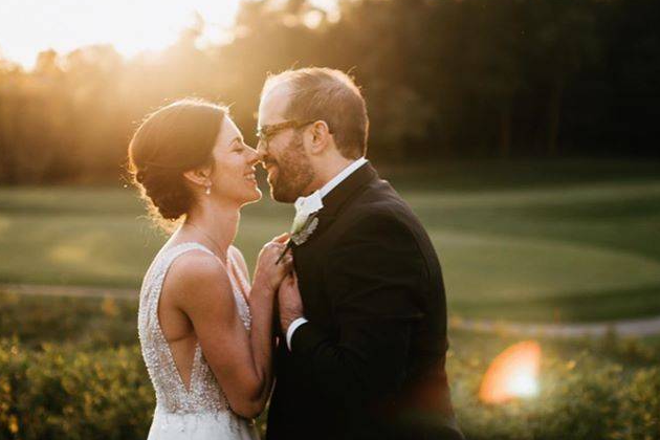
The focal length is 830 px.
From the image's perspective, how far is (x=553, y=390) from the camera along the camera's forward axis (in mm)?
5192

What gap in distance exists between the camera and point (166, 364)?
11.4ft

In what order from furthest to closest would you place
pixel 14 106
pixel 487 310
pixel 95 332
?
pixel 14 106
pixel 487 310
pixel 95 332

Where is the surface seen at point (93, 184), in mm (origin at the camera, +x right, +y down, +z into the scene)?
(-13509, -2007, 47430)

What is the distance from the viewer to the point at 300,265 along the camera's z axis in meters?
3.05

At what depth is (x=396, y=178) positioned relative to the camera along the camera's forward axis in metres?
49.2

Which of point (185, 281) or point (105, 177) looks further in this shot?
point (105, 177)

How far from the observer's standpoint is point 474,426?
190 inches

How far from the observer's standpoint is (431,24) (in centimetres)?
5782

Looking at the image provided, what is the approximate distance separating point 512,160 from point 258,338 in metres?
52.8

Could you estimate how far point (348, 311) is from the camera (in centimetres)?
275

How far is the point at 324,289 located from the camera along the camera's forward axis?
298cm

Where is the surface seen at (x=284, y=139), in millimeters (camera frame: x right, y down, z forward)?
(-172, -303, 3136)

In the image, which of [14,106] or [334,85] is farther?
[14,106]

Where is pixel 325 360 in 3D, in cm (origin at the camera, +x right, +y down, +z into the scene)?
(-2, 47, 276)

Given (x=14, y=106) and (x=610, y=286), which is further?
(x=14, y=106)

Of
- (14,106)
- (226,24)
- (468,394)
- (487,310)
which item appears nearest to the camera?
(468,394)

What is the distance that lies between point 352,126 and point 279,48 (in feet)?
187

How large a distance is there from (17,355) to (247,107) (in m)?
48.2

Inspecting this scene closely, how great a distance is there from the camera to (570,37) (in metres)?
55.0

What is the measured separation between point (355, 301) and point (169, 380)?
46.1 inches

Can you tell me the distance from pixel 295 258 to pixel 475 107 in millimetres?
57746

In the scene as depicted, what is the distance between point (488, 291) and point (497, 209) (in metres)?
18.7
